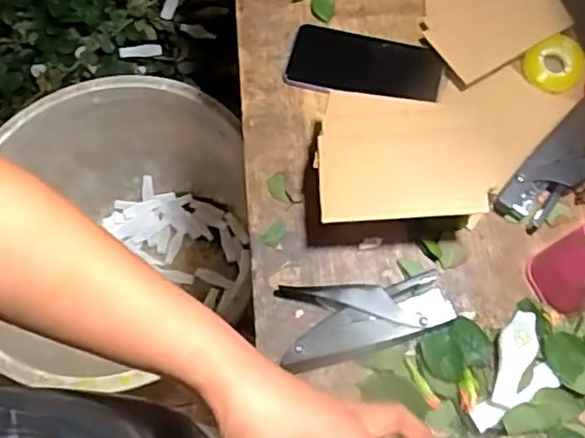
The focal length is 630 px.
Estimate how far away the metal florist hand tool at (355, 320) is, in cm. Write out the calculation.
Edges: (301, 334), (455, 319)
Physical size across the line of sight ≈ 13.6 cm
Size in the image = √((455 - 301)² + (334 - 319)²) = 155 px
Distance from the camera = focal length · physical size / size in the image = 630 · 13.6 / 155 = 55.3 cm
